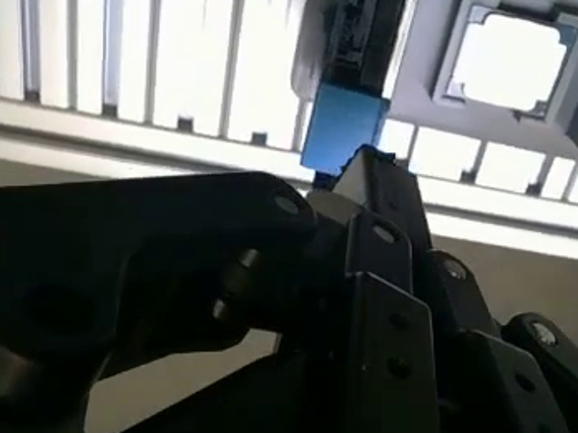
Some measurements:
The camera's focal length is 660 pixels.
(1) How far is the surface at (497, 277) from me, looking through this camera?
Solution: Around 135.3 centimetres.
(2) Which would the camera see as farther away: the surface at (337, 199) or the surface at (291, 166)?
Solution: The more distant is the surface at (291, 166).
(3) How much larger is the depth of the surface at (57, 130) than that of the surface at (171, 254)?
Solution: Roughly 27.7 centimetres.
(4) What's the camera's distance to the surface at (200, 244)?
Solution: Maybe 9.4 centimetres.
